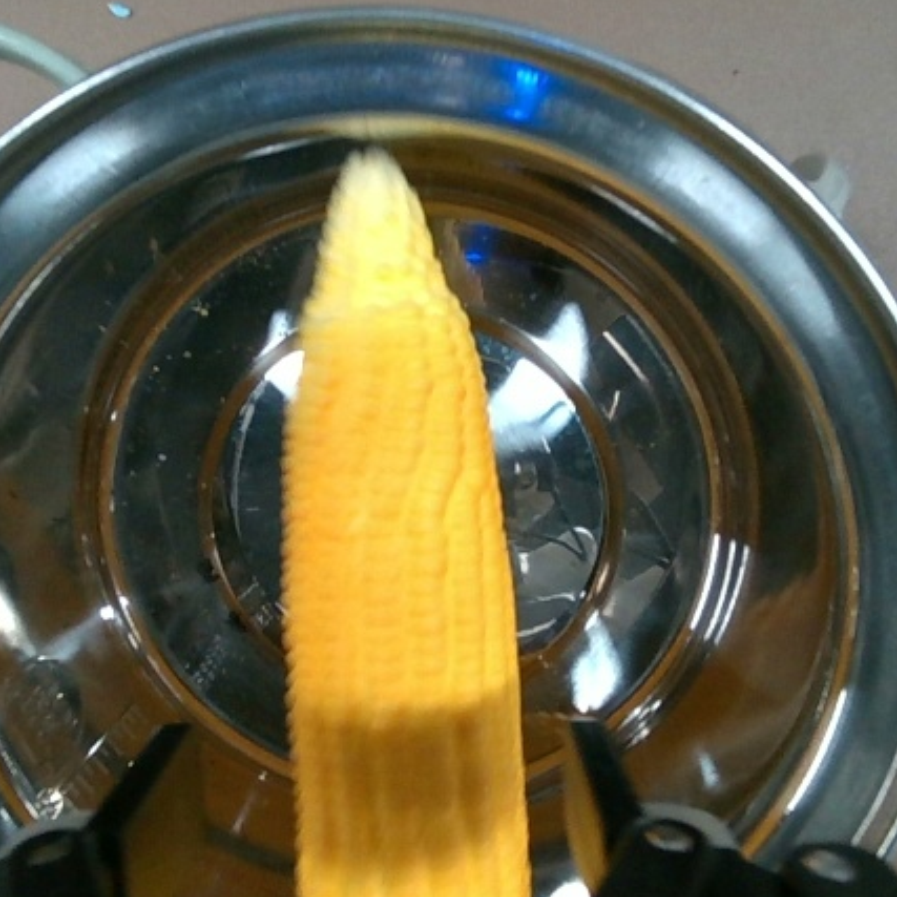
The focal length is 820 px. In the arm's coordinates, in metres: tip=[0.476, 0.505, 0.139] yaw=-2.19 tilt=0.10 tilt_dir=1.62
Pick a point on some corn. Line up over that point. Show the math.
Corn: at (398, 576)
Where the gripper would land: (388, 732)
Offset right in the image ≈ 0.002 m
Offset up in the image ≈ 0.033 m
Image right, in the arm's axes = (cos(yaw), sin(yaw)) = (cos(-2.19), sin(-2.19)) = (-0.580, -0.814)
Image up, in the arm's axes = (-sin(yaw), cos(yaw)) = (0.814, -0.580)
Move = offset right × image right + offset up × image up = 0.002 × (-0.580, -0.814) + 0.033 × (0.814, -0.580) = (0.026, -0.021) m
New position = tip + move = (0.476, 0.505) + (0.026, -0.021) = (0.502, 0.484) m
Length of the move = √(0.026² + (-0.021)²) = 0.033 m
Lined up already (within 0.02 m)? 0.033 ≥ 0.02, so no
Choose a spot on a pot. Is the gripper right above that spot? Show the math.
Pot: at (47, 480)
Where the gripper would land: (388, 732)
Offset right in the image ≈ -0.094 m
Offset up in the image ≈ 0.045 m
Image right, in the arm's axes = (cos(yaw), sin(yaw)) = (cos(-2.19), sin(-2.19)) = (-0.580, -0.814)
Image up, in the arm's axes = (-sin(yaw), cos(yaw)) = (0.814, -0.580)
Move = offset right × image right + offset up × image up = -0.094 × (-0.580, -0.814) + 0.045 × (0.814, -0.580) = (0.091, 0.050) m
New position = tip + move = (0.476, 0.505) + (0.091, 0.050) = (0.567, 0.555) m
Length of the move = √(0.091² + 0.050²) = 0.104 m
Lined up (within 0.02 m)? 0.104 ≥ 0.02, so no
